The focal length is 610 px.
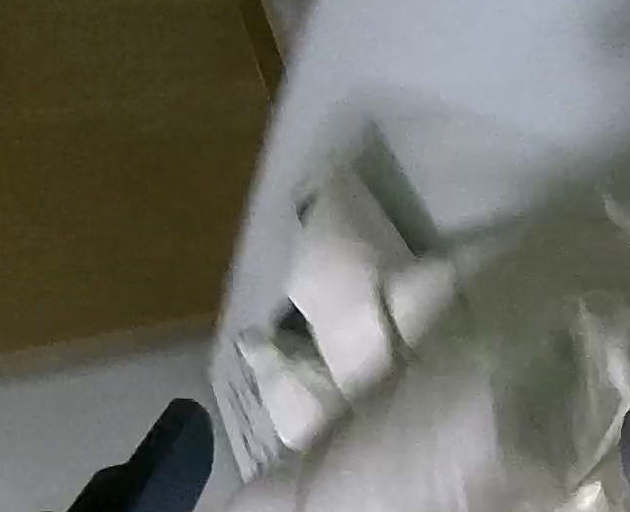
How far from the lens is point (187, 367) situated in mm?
1001

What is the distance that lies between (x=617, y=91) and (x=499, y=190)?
6.6cm

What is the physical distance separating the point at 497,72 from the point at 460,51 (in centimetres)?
2.4

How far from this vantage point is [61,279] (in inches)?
40.53

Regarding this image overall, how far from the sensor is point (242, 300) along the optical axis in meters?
0.661

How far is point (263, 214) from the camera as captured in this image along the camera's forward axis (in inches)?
20.45

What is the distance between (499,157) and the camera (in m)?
0.206

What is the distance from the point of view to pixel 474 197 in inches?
8.89

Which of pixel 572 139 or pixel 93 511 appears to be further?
pixel 572 139

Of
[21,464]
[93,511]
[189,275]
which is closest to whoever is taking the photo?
[93,511]

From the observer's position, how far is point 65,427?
894mm

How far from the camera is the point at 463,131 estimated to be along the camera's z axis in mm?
223

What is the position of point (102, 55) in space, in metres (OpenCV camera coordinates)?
(-0.516, -0.465, 1.333)

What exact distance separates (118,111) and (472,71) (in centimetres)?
118.6

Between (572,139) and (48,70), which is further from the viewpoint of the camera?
(48,70)

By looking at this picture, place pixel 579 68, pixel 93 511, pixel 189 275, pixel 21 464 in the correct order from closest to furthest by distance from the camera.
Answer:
pixel 93 511 → pixel 579 68 → pixel 21 464 → pixel 189 275

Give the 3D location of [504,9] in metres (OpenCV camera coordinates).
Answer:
(0.062, -0.085, 0.188)

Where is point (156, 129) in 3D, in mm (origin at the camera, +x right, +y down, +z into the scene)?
(-345, -268, 1264)

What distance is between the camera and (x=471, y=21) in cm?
20.7

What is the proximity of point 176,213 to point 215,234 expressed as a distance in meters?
0.088

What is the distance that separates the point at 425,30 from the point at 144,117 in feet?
3.725

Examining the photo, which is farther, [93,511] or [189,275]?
[189,275]

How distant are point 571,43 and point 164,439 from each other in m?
0.154
